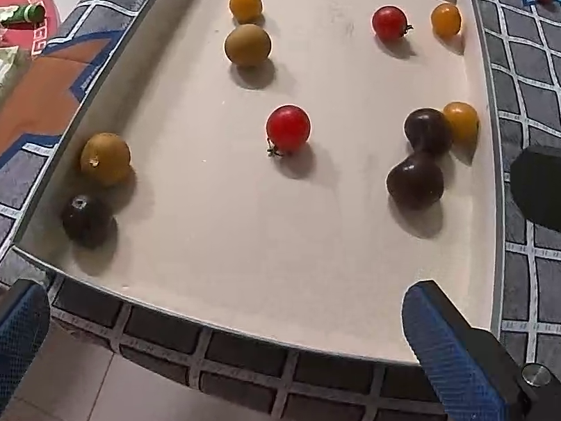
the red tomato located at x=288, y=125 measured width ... 2.2 cm.
